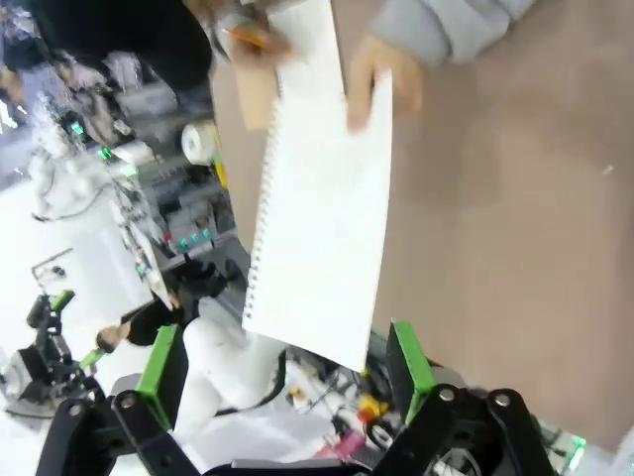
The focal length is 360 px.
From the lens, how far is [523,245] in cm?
36.9

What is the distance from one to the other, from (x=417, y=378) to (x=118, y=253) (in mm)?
2931

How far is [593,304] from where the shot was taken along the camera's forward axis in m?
0.319

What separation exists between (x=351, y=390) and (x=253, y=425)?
357 millimetres

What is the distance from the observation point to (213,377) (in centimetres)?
76.4

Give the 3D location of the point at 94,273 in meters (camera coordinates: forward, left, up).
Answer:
(2.441, 1.750, -0.209)

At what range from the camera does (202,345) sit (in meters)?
0.786

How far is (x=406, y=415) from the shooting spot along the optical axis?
0.356 feet

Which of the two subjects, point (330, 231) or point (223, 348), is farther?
point (223, 348)

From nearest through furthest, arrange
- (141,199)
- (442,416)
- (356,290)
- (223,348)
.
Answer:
(442,416) → (356,290) → (223,348) → (141,199)

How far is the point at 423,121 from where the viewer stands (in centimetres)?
40.4

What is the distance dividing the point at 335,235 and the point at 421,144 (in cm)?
23.1

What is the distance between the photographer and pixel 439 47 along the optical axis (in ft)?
0.819

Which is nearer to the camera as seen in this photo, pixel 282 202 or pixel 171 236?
pixel 282 202

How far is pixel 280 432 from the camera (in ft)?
3.290

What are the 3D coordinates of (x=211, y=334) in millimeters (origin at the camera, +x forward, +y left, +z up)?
(801, 249, -206)

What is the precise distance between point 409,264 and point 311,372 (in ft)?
2.505

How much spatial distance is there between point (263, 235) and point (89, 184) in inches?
88.40

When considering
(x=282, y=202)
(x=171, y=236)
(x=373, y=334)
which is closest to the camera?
(x=282, y=202)

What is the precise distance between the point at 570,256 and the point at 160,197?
2.464 metres

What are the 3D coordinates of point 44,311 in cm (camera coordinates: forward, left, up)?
(39.2, 38.1, -9.1)

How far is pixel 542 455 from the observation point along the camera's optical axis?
6.9 cm
